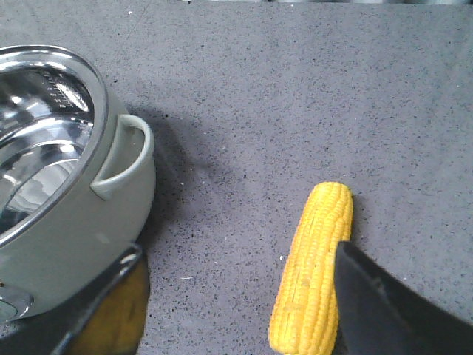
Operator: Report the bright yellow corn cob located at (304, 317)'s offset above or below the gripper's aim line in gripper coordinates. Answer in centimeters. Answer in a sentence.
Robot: The up/down offset of the bright yellow corn cob located at (304, 317) from the tool axis, in the gripper frame, is 13.0 centimeters down.
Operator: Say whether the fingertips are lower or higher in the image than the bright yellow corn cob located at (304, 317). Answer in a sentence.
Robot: In the image, the fingertips appear higher than the bright yellow corn cob located at (304, 317).
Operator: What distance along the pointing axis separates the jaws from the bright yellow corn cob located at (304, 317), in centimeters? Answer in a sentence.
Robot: Along where the gripper points, the separation between its tips and the bright yellow corn cob located at (304, 317) is 11.9 centimeters.
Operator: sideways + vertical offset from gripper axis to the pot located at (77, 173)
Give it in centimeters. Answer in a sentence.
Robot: To center the pot located at (77, 173) on the tool axis, the gripper moves 11.8 centimeters left and 2.6 centimeters down.
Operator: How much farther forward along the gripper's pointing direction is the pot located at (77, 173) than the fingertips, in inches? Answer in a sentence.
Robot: The remaining forward travel before the fingers are even with the pot located at (77, 173) is 6.1 inches.
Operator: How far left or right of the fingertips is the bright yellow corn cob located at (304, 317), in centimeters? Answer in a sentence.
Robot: The sideways correction needed to align the end effector with the bright yellow corn cob located at (304, 317) is 5.1 centimeters right.
